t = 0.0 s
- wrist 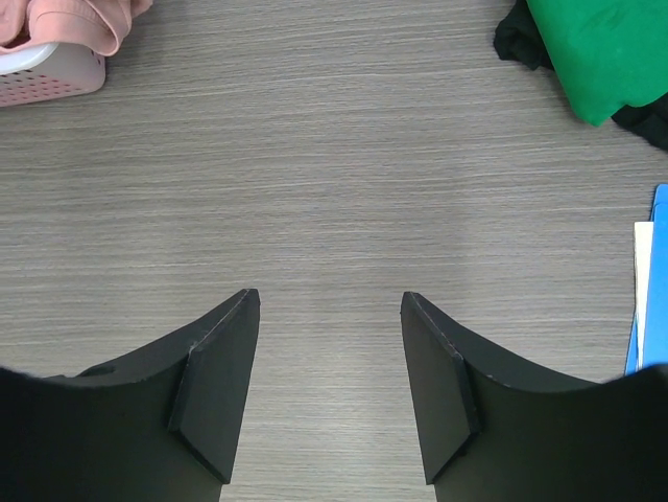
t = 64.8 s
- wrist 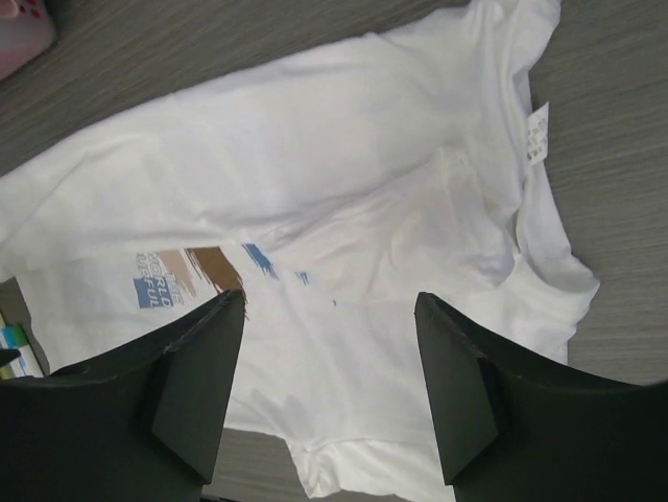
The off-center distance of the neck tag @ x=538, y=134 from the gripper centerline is 4.5 inches to the right.
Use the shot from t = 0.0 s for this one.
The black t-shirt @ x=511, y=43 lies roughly 12.3 inches from the fingertips.
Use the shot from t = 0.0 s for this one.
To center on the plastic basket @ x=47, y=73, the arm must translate left.
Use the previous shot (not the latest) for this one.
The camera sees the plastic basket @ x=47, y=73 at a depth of 12.6 inches.
